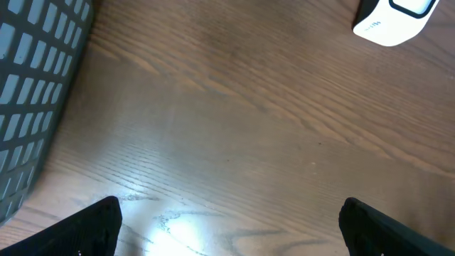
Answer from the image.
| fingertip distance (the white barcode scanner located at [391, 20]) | 41.1 cm |
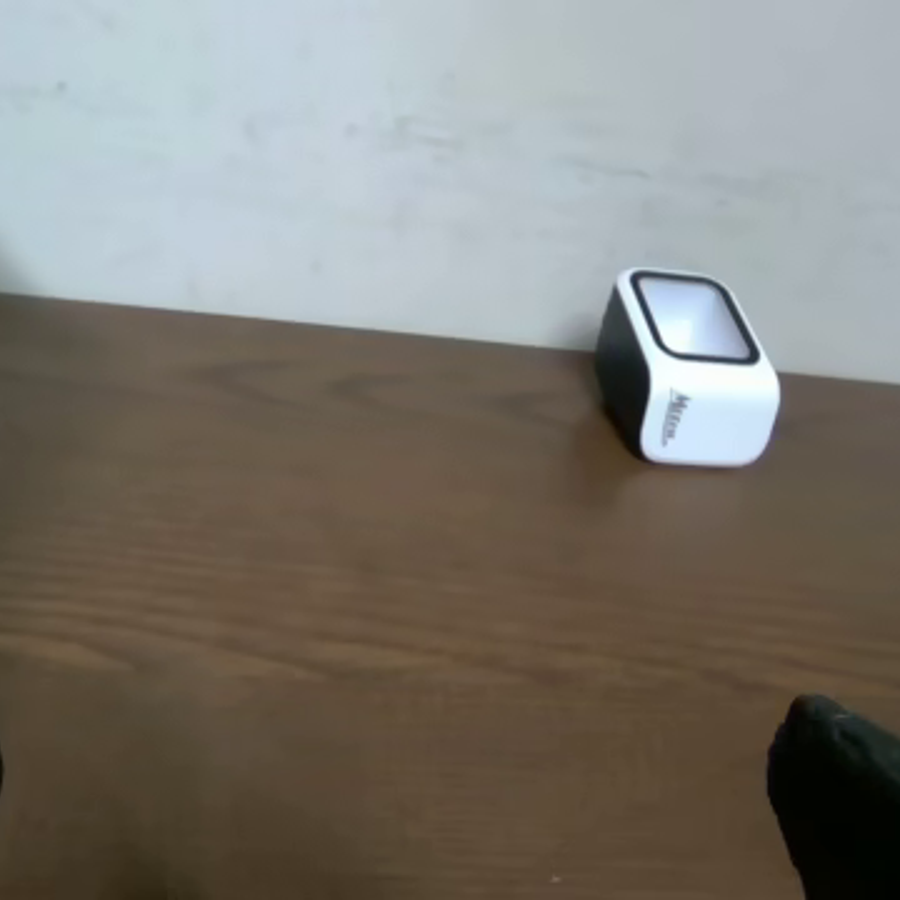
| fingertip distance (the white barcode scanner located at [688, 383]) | 44.5 cm |
